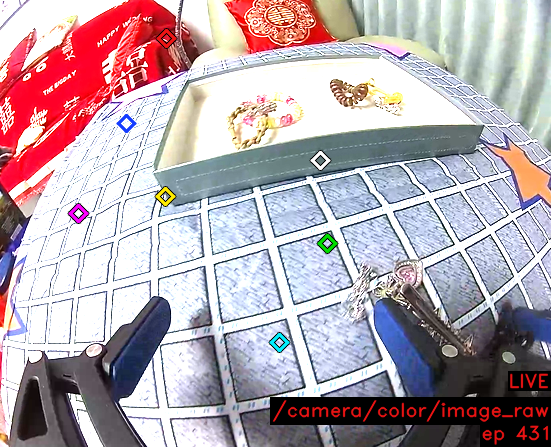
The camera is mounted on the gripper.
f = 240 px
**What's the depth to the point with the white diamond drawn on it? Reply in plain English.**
That's 6.5 in.

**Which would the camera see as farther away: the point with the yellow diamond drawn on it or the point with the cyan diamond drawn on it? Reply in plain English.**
I think the point with the yellow diamond drawn on it.

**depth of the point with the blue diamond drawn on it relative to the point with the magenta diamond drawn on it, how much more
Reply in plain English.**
Estimated 4.7 in.

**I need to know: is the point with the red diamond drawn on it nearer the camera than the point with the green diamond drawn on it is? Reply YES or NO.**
NO

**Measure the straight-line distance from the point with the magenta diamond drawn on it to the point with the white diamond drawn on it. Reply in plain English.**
It comes to 9.4 in.

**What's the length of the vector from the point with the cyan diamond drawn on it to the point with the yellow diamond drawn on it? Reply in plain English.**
The distance is about 5.6 in.

